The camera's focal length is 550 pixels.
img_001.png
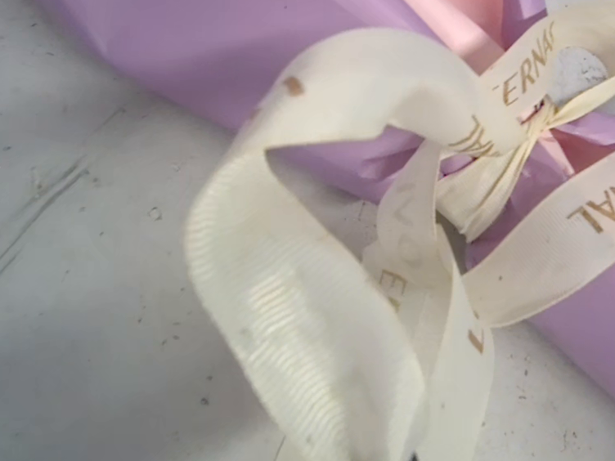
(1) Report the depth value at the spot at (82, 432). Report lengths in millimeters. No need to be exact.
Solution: 173 mm
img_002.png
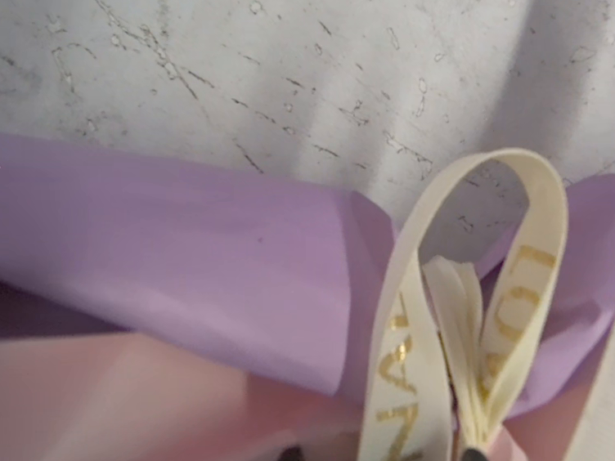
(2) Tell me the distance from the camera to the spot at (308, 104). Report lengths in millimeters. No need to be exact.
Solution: 160 mm
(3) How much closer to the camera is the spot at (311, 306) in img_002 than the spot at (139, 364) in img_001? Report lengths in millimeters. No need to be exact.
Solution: 88 mm
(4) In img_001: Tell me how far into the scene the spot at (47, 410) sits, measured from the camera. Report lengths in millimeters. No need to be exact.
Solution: 173 mm
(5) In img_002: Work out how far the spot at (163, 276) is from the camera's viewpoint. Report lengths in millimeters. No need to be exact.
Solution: 82 mm
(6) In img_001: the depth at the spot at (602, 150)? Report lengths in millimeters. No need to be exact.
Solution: 168 mm
